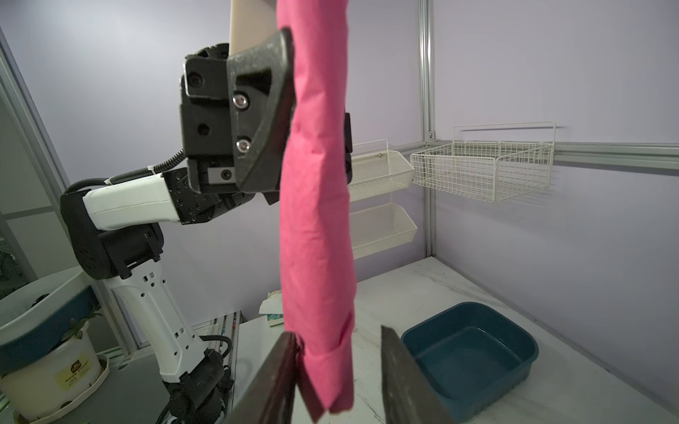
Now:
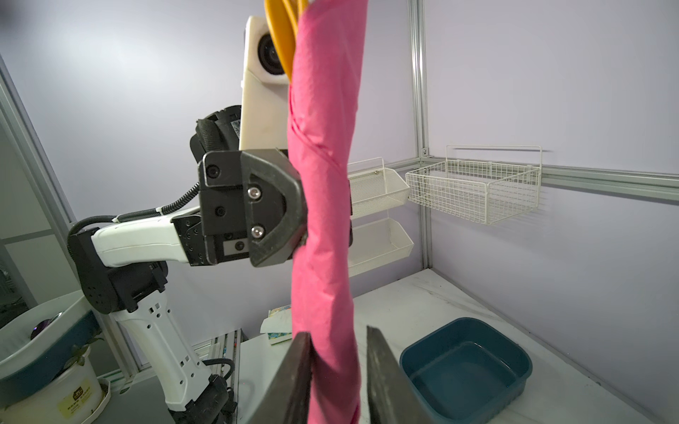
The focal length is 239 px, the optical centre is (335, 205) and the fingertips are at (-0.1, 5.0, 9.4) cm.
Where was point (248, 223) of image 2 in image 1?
[234, 137]
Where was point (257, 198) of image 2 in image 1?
[245, 107]
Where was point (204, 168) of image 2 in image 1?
[184, 76]
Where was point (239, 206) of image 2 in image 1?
[225, 126]
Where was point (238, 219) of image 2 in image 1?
[223, 141]
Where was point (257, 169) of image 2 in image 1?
[242, 65]
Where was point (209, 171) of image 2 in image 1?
[190, 81]
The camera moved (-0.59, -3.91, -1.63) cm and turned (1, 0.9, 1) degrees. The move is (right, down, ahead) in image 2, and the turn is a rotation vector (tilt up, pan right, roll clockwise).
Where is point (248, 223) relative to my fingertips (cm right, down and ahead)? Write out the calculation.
Match in image 1: (234, 137)
Lens distortion: small
Without the rotation = (234, 137) rotated by (-1, -0.9, -1) degrees = (229, 143)
Parallax in y = 143 - 223 = -80 px
Pixels from centre = 143 - 205 = -62 px
Depth = (focal length * move down - pixels from centre * move ahead) / parallax = (239 * (-3.91) - (-62) * (-1.63)) / (-80) = (-934.49 - 101.06) / (-80) = -1035.55 / (-80) = 12.9 cm
Right of the camera = (x - centre x) * depth / focal length = (248 - 335) * 12.9 / 239 = -4.7 cm
Down from the camera = (y - centre y) * depth / focal length = (223 - 205) * 12.9 / 239 = 1.0 cm
Offset = (right, down, depth) - fingertips = (-4.7, 1.0, 12.9) - (-0.1, 5.0, 9.4) = (-4.6, -4.0, 3.5) cm
If I closed now, would that point be between the fingertips? no
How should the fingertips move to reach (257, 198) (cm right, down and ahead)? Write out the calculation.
Match in image 1: (245, 107)
Lens distortion: small
Without the rotation = (245, 107) rotated by (-1, -0.9, -1) degrees = (240, 113)
Parallax in y = 113 - 198 = -85 px
Pixels from centre = 113 - 205 = -92 px
Depth = (focal length * move down - pixels from centre * move ahead) / parallax = (239 * (-3.91) - (-92) * (-1.63)) / (-85) = (-934.49 - 149.96) / (-85) = -1084.45 / (-85) = 12.8 cm
Right of the camera = (x - centre x) * depth / focal length = (257 - 335) * 12.8 / 239 = -4.2 cm
Down from the camera = (y - centre y) * depth / focal length = (198 - 205) * 12.8 / 239 = -0.4 cm
Offset = (right, down, depth) - fingertips = (-4.2, -0.4, 12.8) - (-0.1, 5.0, 9.4) = (-4.1, -5.4, 3.4) cm
If I closed now, would that point be between the fingertips? no
